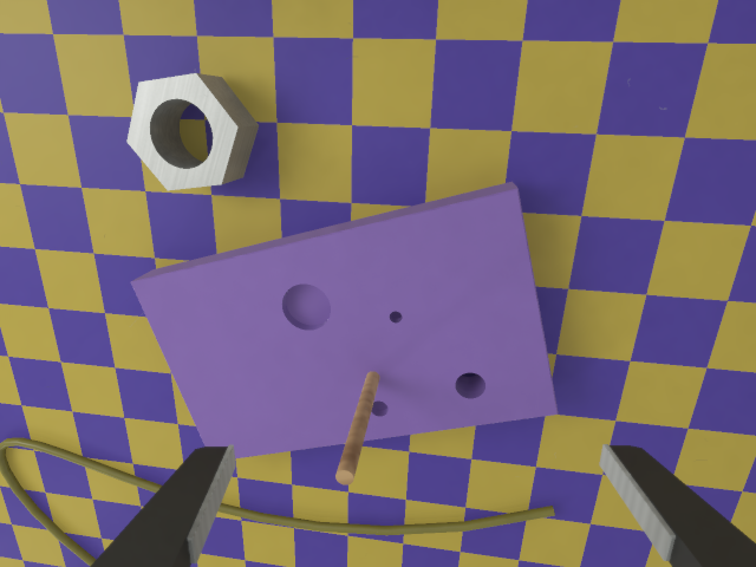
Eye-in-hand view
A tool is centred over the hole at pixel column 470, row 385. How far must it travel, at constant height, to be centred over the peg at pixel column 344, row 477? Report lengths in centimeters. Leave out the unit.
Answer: 4.0
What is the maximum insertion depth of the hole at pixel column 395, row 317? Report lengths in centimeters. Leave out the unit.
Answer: 0.5
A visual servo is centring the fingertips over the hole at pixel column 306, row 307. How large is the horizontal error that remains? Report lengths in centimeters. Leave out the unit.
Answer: 5.1
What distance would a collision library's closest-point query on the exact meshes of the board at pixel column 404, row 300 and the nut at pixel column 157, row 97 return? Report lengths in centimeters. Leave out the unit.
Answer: 2.8
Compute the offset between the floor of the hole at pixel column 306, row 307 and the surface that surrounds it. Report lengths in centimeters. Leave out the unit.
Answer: 0.5
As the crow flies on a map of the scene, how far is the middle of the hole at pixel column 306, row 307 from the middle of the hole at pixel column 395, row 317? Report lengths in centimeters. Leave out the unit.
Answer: 3.7
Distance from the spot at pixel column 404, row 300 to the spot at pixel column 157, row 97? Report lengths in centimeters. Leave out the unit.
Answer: 11.6
